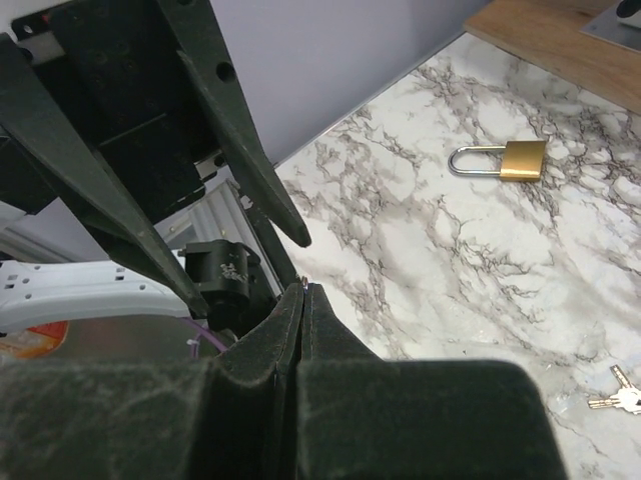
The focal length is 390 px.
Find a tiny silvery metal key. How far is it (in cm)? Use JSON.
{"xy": [626, 399], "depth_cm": 33.7}
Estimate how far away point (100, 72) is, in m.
0.158
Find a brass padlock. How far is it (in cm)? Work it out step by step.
Pixel: (522, 165)
Edge pixels: (449, 160), (543, 160)
Size in pixels = 543 − 449 = 94 px
Real size ≈ 11.6 cm
Distance from the camera = focal length × real size / size in pixels = 390 × 11.6 / 94 = 48.1 cm
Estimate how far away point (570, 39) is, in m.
0.541
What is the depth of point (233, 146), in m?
0.166
